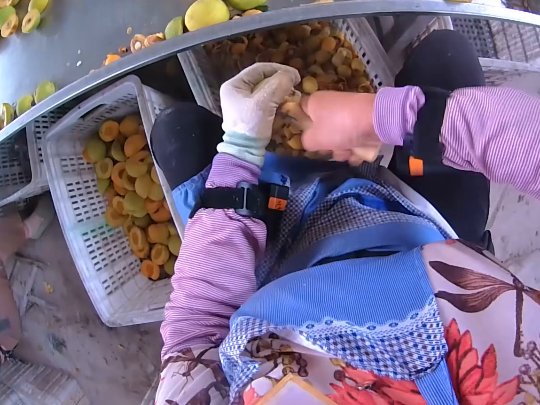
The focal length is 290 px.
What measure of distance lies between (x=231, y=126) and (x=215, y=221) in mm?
102

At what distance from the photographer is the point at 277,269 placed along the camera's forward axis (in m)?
0.367

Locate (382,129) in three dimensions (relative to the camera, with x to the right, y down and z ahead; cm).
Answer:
(9.4, -6.2, 22.5)

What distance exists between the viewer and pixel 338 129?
0.822 ft

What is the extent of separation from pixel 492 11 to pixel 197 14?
442 millimetres

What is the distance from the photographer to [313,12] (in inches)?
11.88

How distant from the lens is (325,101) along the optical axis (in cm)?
25.4

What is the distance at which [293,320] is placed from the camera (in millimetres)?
195

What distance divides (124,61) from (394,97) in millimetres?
360

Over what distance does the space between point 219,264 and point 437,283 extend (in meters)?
0.205

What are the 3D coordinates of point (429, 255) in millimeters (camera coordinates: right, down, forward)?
(121, 42, 194)

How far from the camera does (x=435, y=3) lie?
0.897 feet

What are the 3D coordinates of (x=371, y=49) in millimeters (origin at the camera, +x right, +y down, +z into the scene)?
(185, -291, 466)

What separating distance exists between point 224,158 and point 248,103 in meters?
0.065

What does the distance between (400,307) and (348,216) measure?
0.550ft

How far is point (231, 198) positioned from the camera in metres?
0.301

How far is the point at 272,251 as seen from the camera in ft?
1.195

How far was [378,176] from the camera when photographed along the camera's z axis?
376 millimetres
